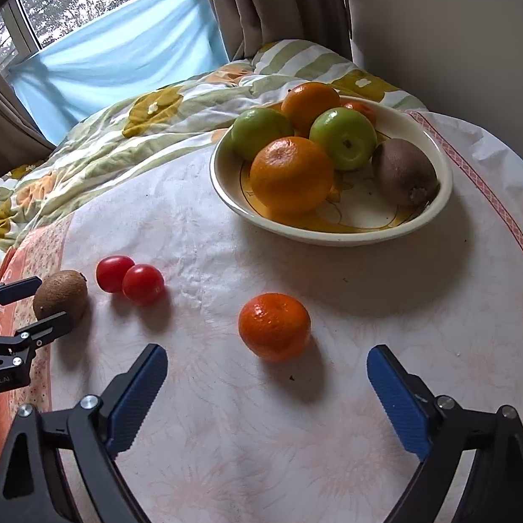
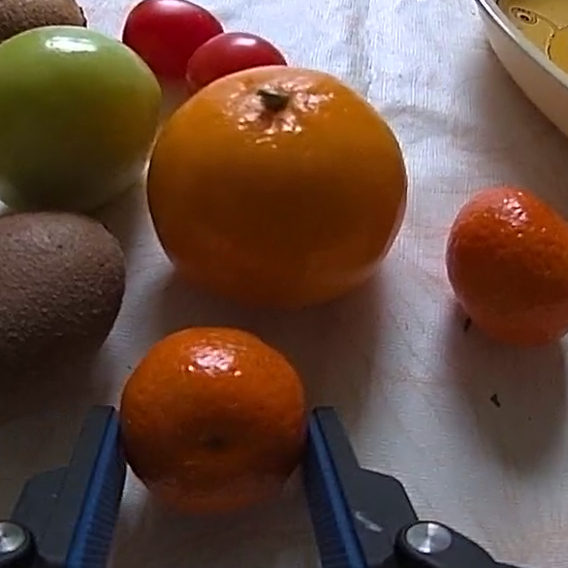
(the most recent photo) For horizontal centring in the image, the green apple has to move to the right.
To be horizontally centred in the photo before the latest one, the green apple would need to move left.
